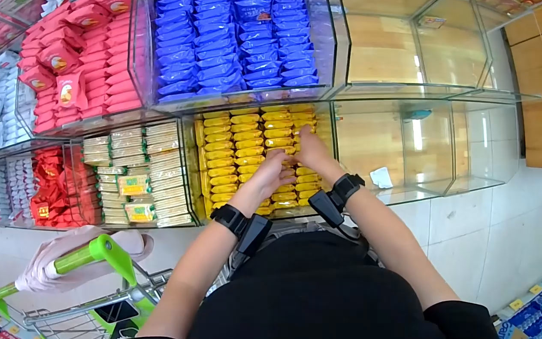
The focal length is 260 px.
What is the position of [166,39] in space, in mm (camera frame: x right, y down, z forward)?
(-180, -225, 392)

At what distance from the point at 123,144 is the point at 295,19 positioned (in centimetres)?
45.1

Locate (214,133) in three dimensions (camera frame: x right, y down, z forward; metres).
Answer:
(-0.125, -0.079, 0.569)

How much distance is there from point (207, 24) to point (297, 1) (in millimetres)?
189

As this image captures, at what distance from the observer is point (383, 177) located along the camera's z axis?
28.81 inches

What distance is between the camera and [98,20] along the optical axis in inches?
13.05

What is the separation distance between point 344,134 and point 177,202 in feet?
1.59

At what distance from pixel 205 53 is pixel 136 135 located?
0.835ft

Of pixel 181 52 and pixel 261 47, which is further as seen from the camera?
pixel 261 47

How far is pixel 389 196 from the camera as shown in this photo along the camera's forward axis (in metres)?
0.74

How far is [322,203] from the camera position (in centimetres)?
44.0

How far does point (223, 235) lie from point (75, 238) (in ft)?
1.19

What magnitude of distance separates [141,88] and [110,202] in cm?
37.7

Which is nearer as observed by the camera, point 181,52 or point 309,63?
point 181,52

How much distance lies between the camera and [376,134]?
0.73 meters

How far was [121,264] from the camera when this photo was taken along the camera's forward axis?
12.93 inches

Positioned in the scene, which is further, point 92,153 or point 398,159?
point 398,159

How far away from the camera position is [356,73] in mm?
565

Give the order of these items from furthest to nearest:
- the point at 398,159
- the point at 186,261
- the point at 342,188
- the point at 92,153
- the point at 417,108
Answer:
the point at 398,159 > the point at 417,108 > the point at 92,153 > the point at 342,188 > the point at 186,261

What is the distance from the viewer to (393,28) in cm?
54.6

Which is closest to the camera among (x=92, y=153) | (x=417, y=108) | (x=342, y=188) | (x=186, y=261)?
(x=186, y=261)

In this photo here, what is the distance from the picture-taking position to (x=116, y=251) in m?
0.33

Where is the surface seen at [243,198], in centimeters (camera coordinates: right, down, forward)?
(-4.6, 4.9, 44.6)
